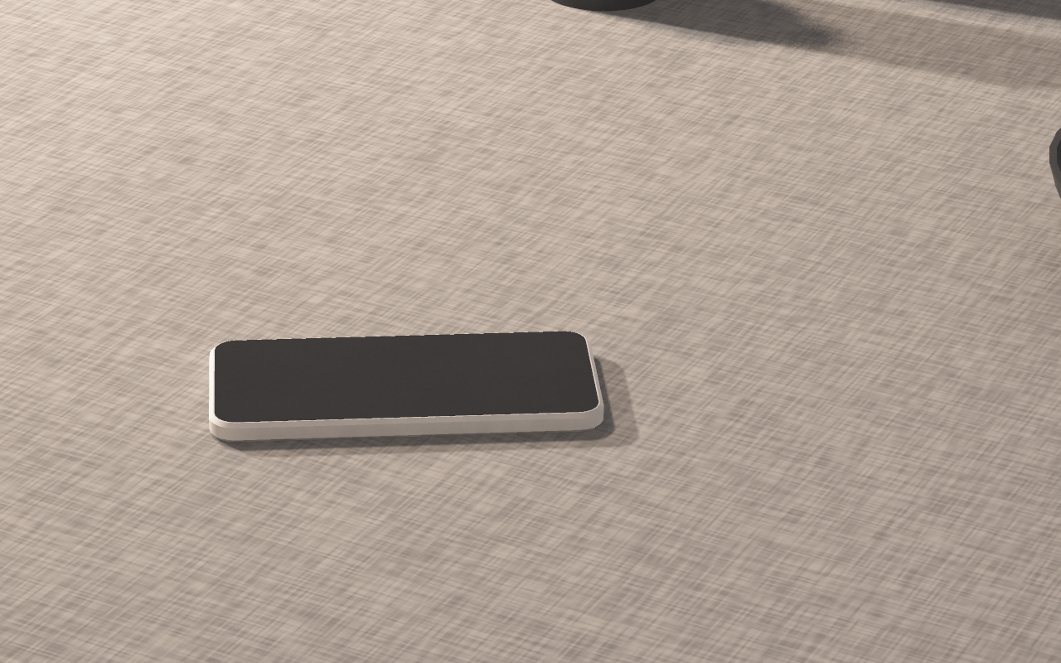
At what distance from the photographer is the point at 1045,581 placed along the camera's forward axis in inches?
45.79

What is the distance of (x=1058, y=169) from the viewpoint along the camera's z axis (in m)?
1.351

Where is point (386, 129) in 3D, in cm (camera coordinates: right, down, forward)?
(-6.4, -9.0, 151.1)

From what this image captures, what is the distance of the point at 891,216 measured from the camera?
1432mm

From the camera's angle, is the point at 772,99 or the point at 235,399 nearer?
the point at 235,399

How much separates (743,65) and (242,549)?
0.496 metres

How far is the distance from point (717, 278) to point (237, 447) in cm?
23.6

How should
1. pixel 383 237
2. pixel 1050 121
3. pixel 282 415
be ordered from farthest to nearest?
pixel 1050 121
pixel 383 237
pixel 282 415

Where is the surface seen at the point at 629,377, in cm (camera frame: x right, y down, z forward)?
(3.8, 1.8, 129.7)

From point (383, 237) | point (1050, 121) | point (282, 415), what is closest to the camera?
point (282, 415)

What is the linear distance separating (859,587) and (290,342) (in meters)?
0.265

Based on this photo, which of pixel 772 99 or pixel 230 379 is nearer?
pixel 230 379

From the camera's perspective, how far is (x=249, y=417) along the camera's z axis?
1.248 meters

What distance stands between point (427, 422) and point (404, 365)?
0.145 feet

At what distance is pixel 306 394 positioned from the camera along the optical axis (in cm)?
126.4

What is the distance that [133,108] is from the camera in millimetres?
1530

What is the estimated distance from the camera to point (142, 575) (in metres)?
1.161

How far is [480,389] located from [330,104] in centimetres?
30.4

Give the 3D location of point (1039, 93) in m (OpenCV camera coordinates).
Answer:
(0.234, -0.110, 1.556)

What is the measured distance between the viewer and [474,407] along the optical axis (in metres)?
1.256

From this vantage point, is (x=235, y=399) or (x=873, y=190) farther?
(x=873, y=190)

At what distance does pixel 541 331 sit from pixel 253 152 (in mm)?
229

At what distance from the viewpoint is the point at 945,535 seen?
1.191 metres
